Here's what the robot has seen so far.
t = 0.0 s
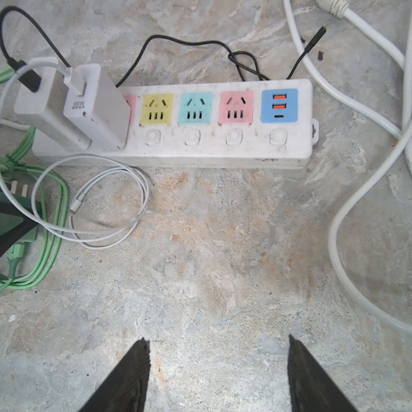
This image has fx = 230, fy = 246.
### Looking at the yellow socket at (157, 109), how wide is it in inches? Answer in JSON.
{"estimate_in": 1.3}

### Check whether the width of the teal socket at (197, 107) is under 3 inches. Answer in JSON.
{"estimate": true}

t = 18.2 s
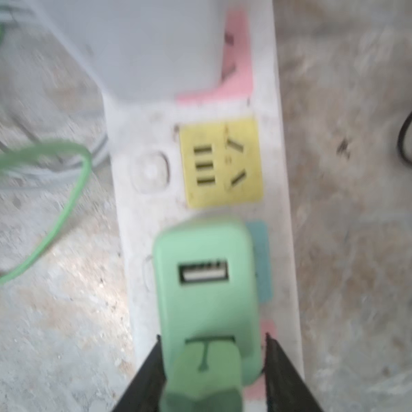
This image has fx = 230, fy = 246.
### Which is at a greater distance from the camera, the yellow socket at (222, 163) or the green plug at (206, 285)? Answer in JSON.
{"estimate": "yellow socket"}

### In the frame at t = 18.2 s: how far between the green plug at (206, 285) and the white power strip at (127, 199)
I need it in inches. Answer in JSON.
{"estimate_in": 2.6}

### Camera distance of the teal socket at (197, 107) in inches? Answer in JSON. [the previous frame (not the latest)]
{"estimate_in": 9.4}

